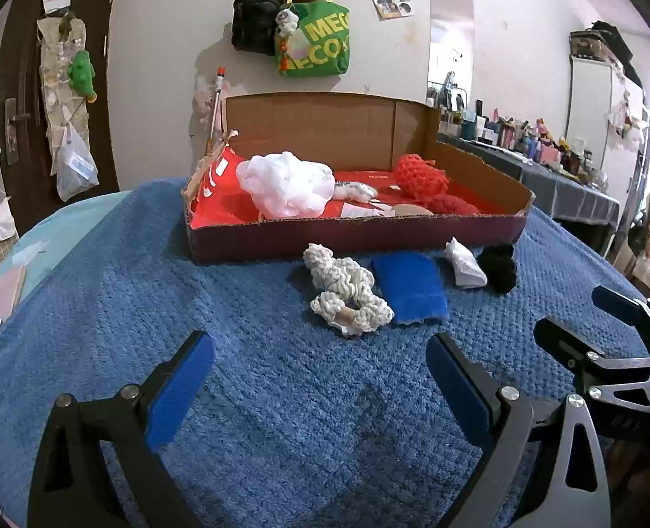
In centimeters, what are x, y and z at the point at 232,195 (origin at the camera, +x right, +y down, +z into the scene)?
(-10.6, -7.8, 29.0)

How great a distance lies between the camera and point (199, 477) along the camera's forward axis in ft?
0.267

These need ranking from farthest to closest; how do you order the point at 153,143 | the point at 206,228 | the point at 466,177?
the point at 153,143 > the point at 466,177 > the point at 206,228

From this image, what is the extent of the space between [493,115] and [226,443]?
5.996 ft

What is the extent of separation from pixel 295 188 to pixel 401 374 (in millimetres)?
181

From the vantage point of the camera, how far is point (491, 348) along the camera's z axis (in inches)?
5.93

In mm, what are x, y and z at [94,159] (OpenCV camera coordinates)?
(-1176, -531, 928)

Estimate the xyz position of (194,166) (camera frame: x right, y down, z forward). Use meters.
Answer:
(-0.683, -0.513, 1.238)

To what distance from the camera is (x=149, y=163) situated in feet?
3.875

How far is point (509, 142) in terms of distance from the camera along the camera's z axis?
3.759 ft

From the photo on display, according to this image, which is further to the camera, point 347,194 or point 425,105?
point 425,105

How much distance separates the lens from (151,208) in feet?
1.013

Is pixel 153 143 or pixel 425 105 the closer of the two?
pixel 425 105

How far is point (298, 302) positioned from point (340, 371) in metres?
0.062

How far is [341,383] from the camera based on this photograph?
0.134 metres

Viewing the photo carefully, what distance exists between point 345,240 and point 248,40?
3.783 feet

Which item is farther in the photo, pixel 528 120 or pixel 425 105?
pixel 528 120

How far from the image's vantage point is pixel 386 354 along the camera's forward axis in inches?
5.97

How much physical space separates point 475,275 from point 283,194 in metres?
0.180

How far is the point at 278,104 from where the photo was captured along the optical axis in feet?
1.196

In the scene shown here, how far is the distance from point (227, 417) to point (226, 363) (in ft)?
0.112

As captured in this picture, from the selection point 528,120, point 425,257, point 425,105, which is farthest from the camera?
point 528,120

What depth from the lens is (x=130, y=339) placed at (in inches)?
5.39
